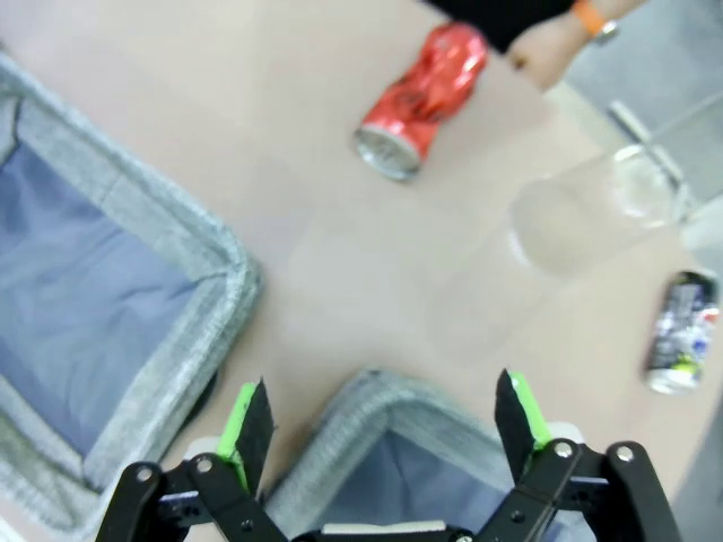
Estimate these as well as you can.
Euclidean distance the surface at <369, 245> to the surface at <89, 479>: 26.3 cm
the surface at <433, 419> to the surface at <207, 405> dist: 15.1 cm
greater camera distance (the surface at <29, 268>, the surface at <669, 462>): The surface at <669, 462>
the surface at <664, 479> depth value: 31.2 cm
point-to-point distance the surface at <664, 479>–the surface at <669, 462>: 1.9 cm
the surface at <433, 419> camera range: 26.4 cm
